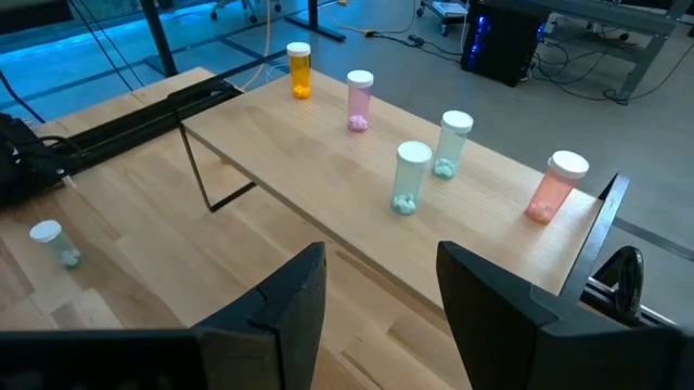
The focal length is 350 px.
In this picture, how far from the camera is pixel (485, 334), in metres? The camera is 0.076 metres from pixel (485, 334).
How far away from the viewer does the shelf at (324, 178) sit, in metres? Roughly 0.338 metres.
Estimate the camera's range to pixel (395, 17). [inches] 141.4 inches.
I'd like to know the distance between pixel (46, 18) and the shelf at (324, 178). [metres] I get 0.832 metres.
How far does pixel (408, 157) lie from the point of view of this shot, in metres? Depth: 0.265 metres.
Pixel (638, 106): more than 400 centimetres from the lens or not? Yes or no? No.
